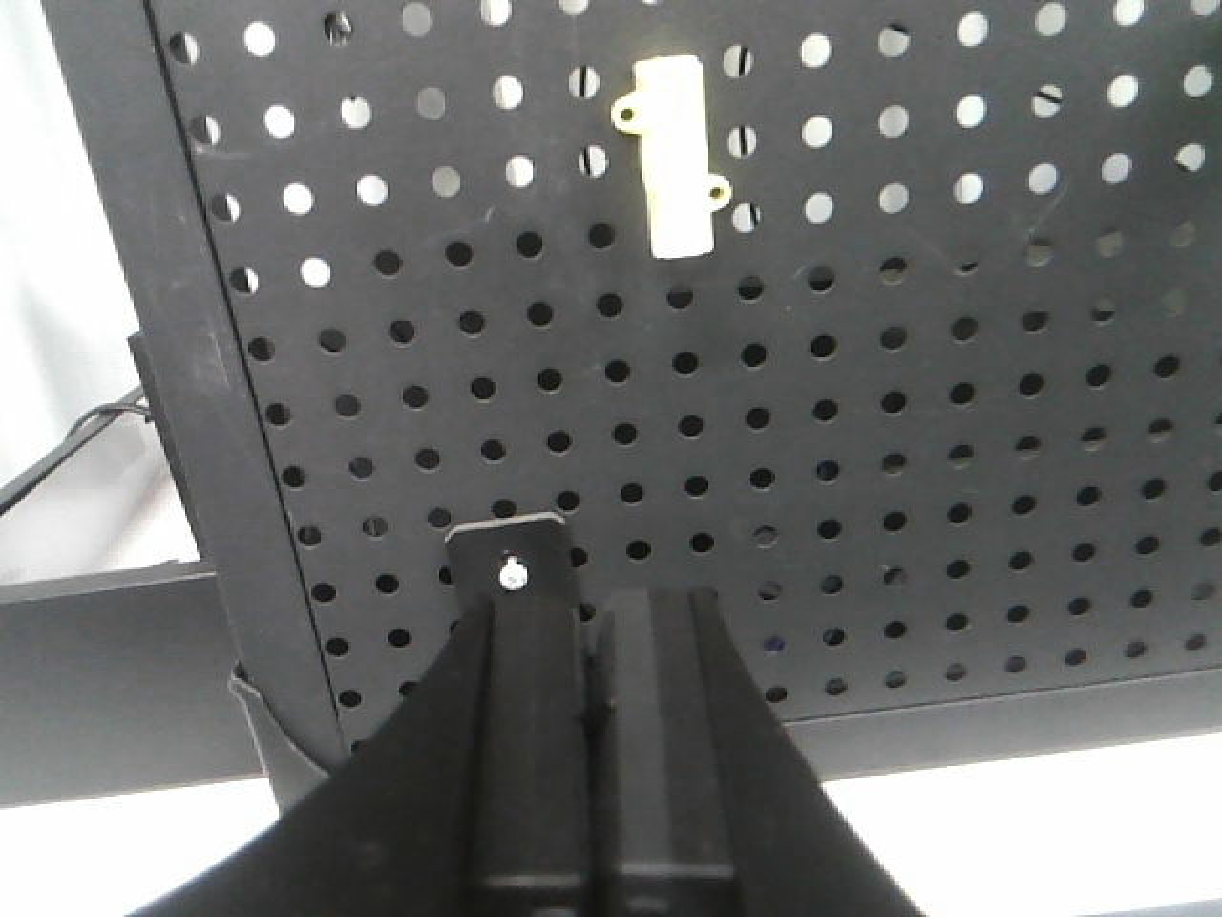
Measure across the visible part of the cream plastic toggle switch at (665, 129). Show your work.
Real size ≈ 3.9 cm
Edge pixels: (649, 60), (695, 257)
Size in pixels = √((695 − 649)² + (257 − 60)²) = 202 px
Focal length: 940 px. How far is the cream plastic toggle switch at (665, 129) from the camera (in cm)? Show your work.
Distance from the camera = focal length × real size / size in pixels = 940 × 3.9 / 202 = 18.1 cm
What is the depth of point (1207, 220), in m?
0.202
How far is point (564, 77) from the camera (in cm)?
19.0
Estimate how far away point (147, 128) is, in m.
0.190
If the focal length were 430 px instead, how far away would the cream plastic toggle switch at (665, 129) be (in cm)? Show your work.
Distance from the camera = focal length × real size / size in pixels = 430 × 3.9 / 202 = 8.3 cm
